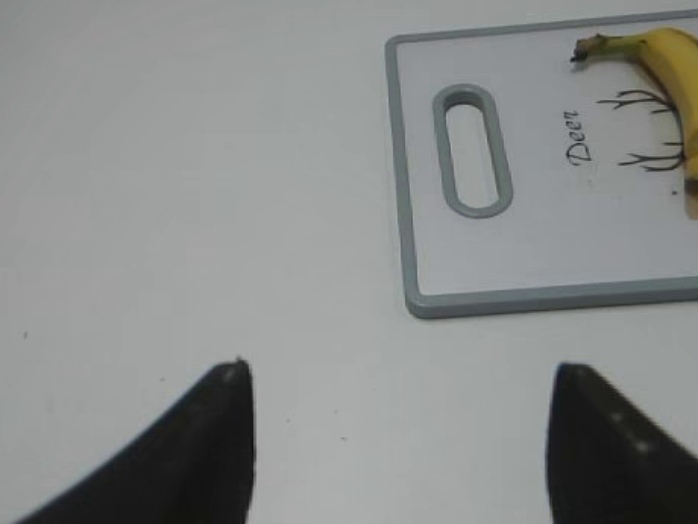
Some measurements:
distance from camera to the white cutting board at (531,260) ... 15.8 in
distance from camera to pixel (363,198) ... 17.6 in
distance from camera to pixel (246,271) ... 16.6 in
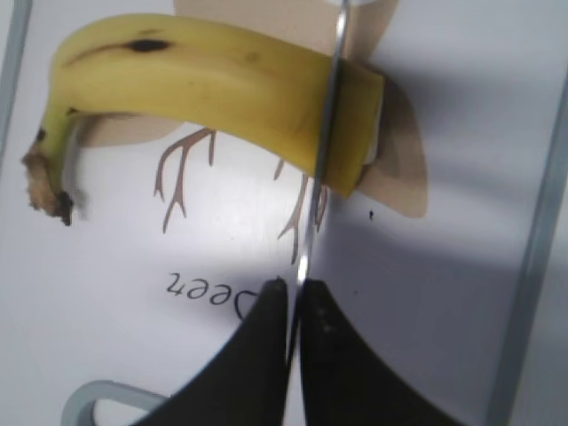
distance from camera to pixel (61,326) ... 7.3 in
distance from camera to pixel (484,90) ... 6.2 in
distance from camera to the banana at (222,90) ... 5.4 in
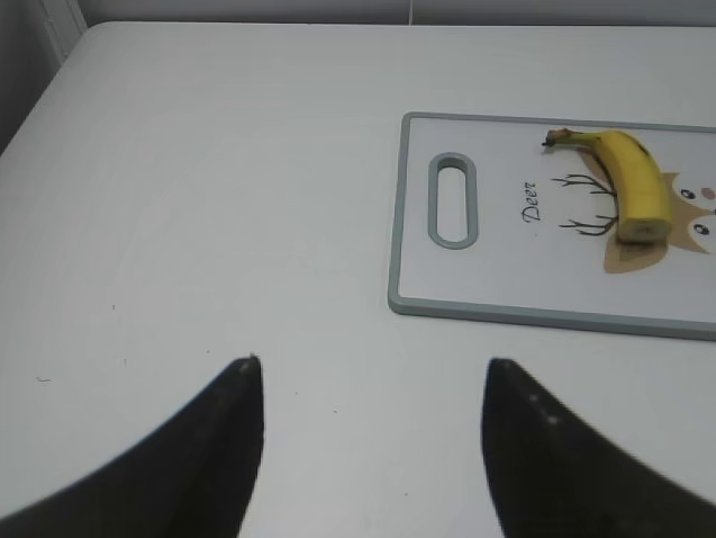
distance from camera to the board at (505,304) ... 15.7 in
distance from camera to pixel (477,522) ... 12.3 in
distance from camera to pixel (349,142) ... 20.5 in
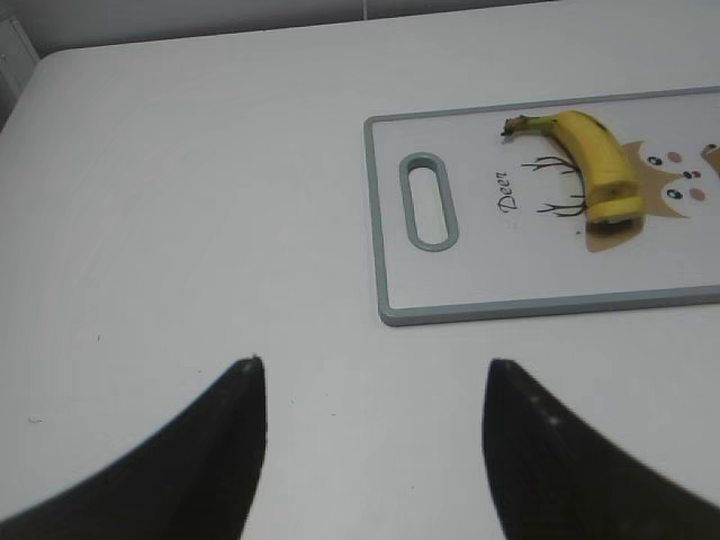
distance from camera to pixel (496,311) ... 15.4 in
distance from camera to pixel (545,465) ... 3.3 in
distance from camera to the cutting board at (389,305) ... 15.7 in
